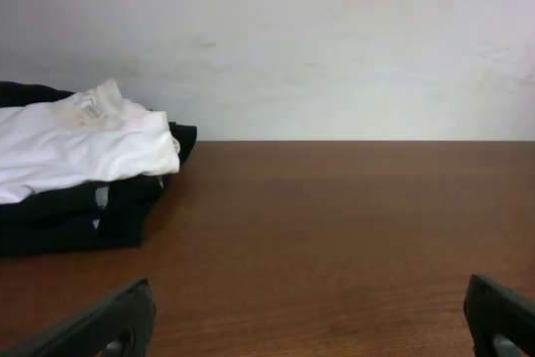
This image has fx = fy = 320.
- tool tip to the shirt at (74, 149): 14.6 inches
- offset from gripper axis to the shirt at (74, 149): 10.3 inches left, 2.1 inches down
